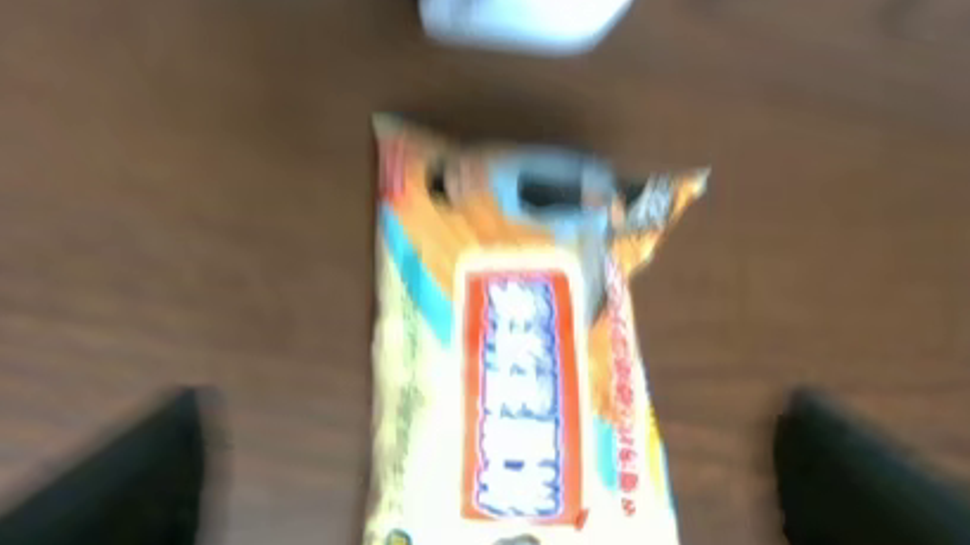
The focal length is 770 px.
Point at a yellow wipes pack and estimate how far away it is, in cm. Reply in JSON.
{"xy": [518, 482], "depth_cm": 27.3}
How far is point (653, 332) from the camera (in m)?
0.355
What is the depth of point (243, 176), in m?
0.309
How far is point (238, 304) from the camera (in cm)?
29.7
